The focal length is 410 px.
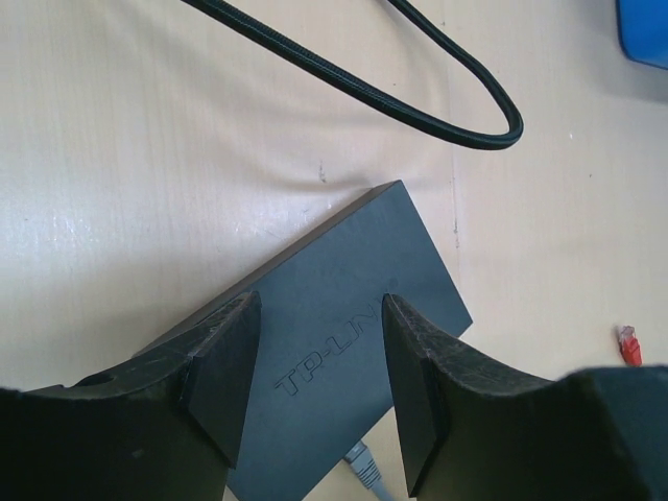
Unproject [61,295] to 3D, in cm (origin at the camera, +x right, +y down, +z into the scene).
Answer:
(-11.3, 1.6, 16.6)

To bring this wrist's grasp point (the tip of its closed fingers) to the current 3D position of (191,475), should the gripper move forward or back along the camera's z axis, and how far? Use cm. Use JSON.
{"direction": "back", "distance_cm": 7.0}

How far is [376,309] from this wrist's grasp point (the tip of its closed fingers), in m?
0.057

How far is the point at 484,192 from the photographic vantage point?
286 millimetres

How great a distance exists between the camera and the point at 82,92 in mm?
171

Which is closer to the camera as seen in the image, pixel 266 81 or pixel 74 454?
pixel 74 454

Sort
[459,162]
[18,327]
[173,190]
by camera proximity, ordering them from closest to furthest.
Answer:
[18,327] → [173,190] → [459,162]

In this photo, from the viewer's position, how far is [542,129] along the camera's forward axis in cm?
31.8

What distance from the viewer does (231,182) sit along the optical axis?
0.659 feet

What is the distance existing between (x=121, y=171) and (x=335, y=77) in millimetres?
104

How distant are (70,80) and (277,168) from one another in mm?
96

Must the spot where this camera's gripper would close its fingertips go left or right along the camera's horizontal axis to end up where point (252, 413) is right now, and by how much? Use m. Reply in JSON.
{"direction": "left", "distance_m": 0.028}

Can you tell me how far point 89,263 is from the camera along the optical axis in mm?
171

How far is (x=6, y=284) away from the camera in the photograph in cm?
15.8

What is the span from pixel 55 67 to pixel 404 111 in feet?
0.473

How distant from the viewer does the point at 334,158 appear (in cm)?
22.9

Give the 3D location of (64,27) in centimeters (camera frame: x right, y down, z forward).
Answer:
(-11.4, -9.5, 16.9)

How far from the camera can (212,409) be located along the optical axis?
0.297ft

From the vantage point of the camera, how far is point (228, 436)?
0.336 ft

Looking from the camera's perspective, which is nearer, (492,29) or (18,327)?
(18,327)

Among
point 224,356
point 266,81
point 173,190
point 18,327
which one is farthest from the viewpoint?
point 266,81

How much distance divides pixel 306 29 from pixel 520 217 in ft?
0.650

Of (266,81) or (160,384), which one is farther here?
(266,81)

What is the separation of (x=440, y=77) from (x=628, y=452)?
277 mm

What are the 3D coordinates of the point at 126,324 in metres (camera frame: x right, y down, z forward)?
(-0.092, 0.030, 0.177)

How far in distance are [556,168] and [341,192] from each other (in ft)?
0.661

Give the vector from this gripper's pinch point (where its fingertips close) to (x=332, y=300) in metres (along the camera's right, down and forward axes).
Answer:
(0.004, 0.003, 0.035)
